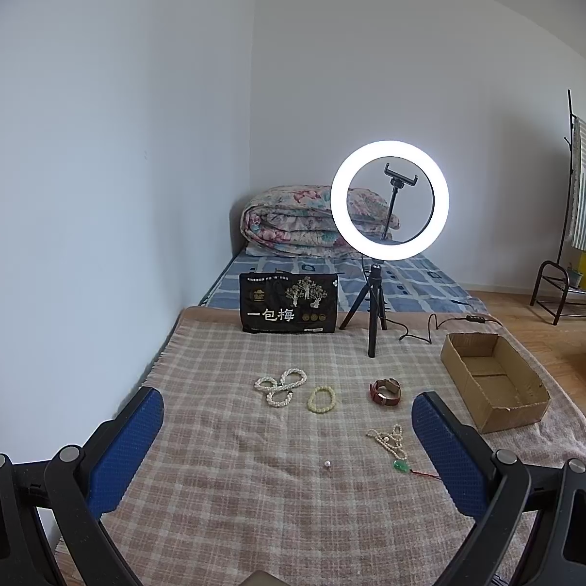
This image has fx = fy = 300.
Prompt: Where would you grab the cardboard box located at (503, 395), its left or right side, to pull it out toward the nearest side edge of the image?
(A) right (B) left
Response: (A)

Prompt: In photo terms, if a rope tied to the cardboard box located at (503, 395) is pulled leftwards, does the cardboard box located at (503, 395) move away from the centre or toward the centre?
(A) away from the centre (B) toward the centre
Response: (B)

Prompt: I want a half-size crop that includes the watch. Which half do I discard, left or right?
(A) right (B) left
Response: (B)

